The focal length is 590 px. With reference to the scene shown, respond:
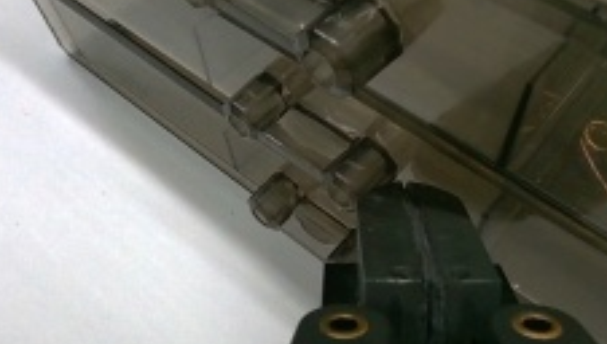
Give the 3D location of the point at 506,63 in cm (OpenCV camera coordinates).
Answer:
(2.5, -1.3, 7.0)

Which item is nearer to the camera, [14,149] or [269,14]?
[269,14]

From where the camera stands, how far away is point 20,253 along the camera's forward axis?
166mm

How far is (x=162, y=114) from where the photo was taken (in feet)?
0.583

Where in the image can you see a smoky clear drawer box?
(541,73)

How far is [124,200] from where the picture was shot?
17.3 cm

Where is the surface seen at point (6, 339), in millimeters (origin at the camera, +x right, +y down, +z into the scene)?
(-74, 43, 153)

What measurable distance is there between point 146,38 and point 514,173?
101 mm

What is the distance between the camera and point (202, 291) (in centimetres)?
15.5

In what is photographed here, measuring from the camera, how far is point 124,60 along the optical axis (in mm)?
170

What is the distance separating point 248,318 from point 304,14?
9.1cm

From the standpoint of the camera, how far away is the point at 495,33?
6.8 cm

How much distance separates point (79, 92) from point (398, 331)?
0.512ft

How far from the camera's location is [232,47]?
4.73 inches

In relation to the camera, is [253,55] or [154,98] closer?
[253,55]

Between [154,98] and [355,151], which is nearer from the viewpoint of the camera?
[355,151]

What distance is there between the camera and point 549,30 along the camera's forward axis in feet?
0.204

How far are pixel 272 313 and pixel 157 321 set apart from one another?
0.097ft
